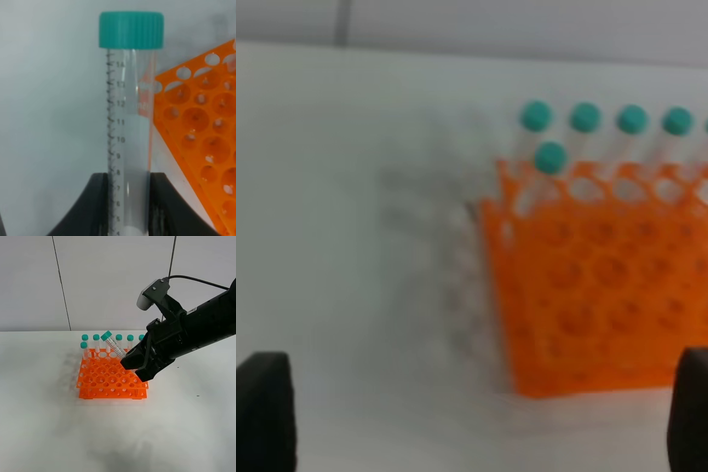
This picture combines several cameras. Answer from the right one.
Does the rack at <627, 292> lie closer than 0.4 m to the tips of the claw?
yep
